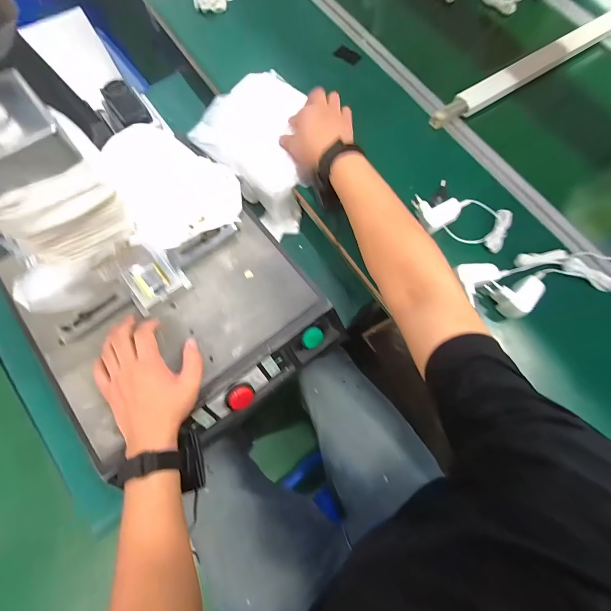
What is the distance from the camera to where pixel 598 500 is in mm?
182

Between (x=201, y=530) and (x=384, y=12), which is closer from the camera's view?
(x=201, y=530)

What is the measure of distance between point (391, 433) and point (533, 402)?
347 mm

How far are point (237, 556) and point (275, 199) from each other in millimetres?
591

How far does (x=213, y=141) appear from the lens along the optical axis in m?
0.57

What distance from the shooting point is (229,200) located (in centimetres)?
51.4

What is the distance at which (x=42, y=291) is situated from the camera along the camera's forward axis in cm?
28.9

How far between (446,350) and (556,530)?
15.4 centimetres

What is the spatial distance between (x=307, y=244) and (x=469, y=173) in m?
0.31

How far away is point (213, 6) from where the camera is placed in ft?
2.13

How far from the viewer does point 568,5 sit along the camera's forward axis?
2.272 ft

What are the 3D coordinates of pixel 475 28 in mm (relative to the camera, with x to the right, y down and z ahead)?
(402, -654, 750)

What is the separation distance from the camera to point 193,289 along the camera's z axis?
1.541 ft

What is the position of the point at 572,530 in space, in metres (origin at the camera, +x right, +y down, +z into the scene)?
(0.157, 0.132, 0.181)

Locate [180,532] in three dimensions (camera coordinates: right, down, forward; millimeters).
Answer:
(-138, 251, 348)

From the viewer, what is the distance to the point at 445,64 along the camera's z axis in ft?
2.71

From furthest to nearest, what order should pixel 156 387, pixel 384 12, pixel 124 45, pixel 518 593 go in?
pixel 124 45 > pixel 384 12 > pixel 156 387 > pixel 518 593

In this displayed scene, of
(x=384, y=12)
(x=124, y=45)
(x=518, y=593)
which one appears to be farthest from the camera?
(x=124, y=45)

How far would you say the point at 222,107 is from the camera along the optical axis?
23.10 inches

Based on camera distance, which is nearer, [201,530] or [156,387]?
[156,387]

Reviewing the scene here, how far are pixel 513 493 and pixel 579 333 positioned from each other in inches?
15.77

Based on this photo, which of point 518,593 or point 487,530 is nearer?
point 518,593

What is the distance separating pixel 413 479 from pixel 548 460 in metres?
0.35
